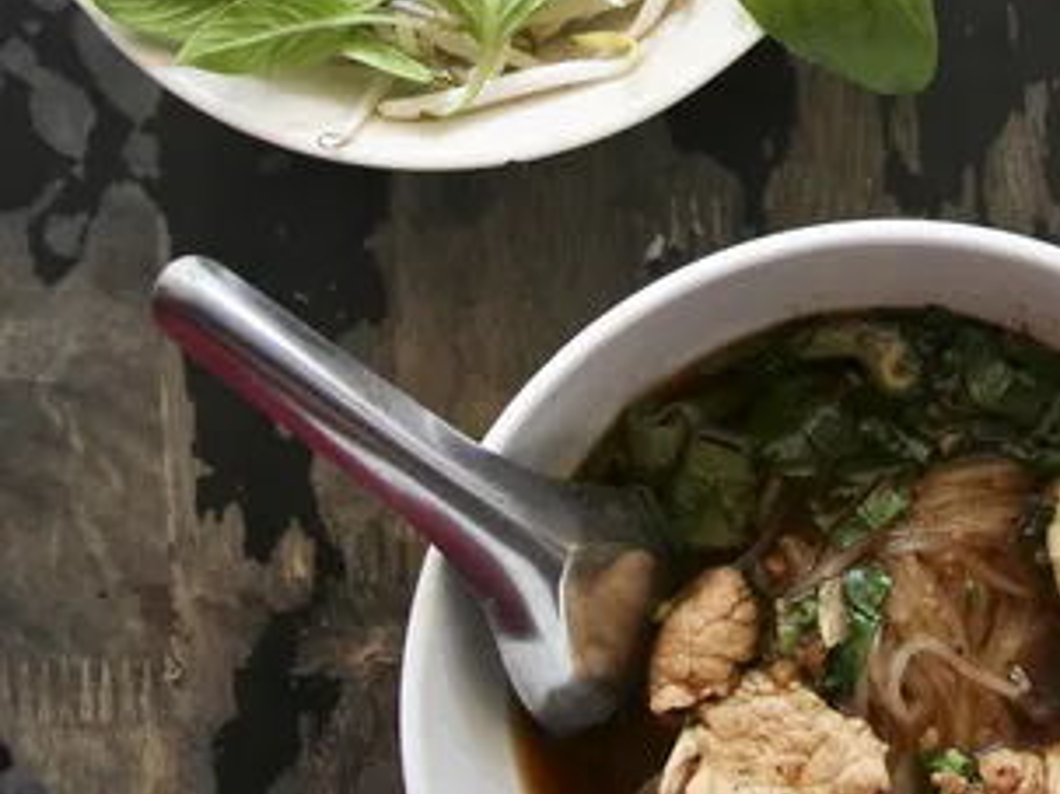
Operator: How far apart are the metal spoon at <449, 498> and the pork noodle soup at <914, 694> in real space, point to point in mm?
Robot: 99mm
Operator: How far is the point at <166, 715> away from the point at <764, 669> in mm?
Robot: They're about 125mm apart.
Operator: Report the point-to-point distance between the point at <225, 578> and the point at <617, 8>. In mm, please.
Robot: Just about 136mm.
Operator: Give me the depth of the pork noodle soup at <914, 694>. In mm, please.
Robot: Looks like 533mm.
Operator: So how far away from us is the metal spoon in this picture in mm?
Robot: Roughly 488mm.
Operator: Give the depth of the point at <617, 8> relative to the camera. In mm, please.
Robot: Close to 545mm.
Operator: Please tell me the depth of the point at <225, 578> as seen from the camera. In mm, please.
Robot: Maybe 577mm.
